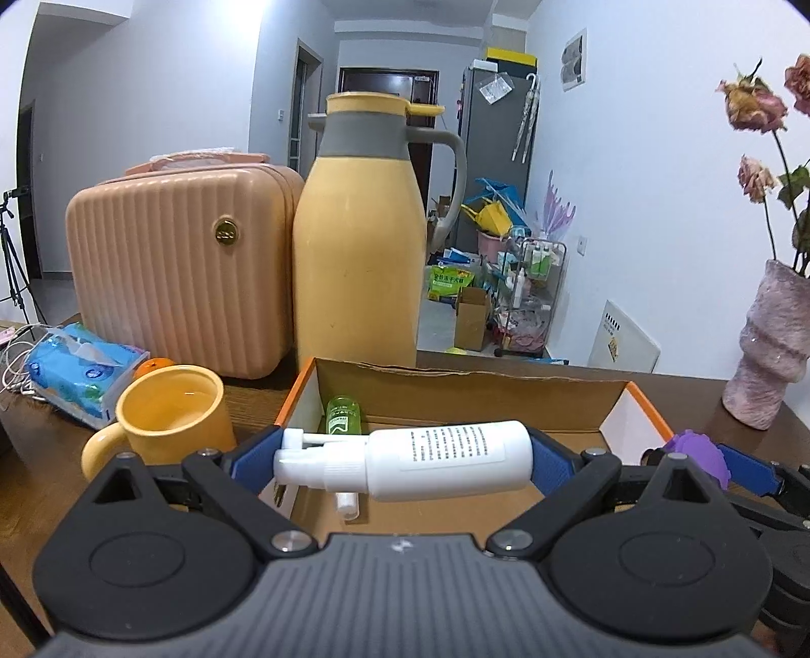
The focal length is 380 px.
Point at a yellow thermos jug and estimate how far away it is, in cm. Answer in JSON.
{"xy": [362, 243], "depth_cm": 33.3}
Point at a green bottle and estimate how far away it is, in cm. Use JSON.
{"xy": [343, 413], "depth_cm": 33.3}
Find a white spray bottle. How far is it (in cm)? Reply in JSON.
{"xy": [405, 461], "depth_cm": 12.4}
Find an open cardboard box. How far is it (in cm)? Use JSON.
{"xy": [471, 387], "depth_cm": 35.3}
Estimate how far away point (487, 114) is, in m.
2.410
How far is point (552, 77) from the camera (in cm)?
196.2
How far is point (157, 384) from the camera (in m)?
0.283
